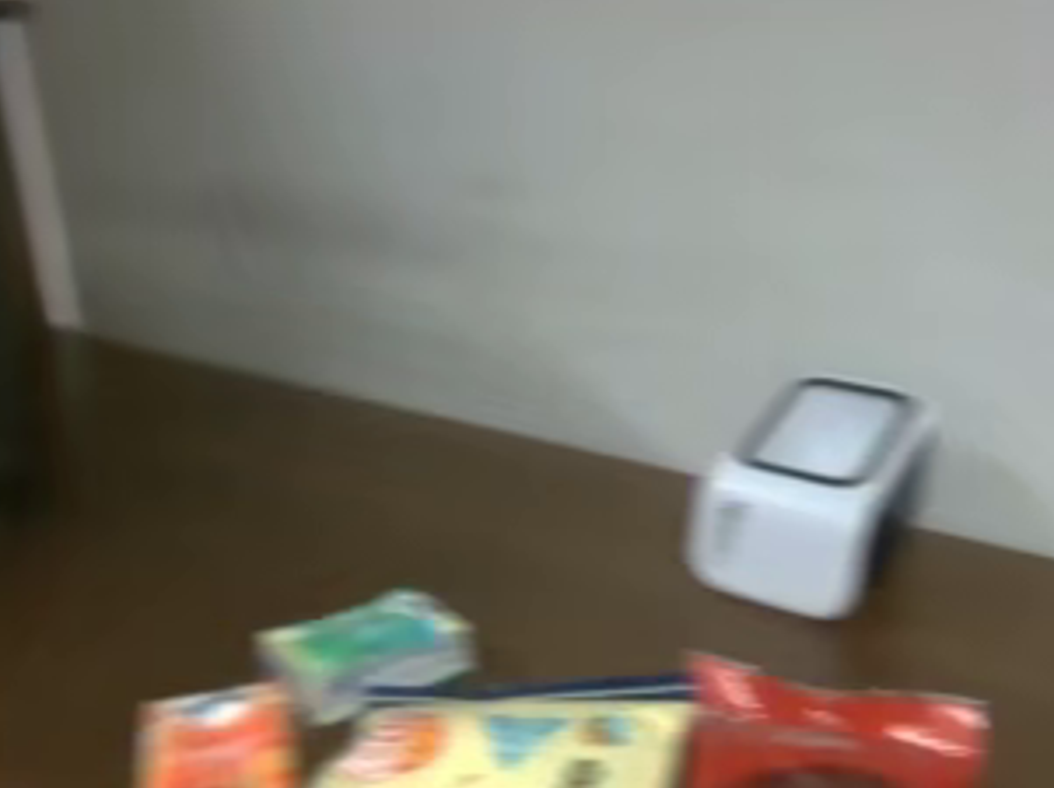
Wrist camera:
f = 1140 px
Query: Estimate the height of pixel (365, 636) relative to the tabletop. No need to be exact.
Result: 3 cm.
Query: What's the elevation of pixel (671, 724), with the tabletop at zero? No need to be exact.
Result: 4 cm.
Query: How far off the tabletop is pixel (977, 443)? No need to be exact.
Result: 6 cm.
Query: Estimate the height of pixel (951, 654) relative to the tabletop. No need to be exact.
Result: 0 cm.
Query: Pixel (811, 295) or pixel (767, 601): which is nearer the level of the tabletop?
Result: Pixel (767, 601).
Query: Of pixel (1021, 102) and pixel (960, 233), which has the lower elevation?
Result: Pixel (960, 233).
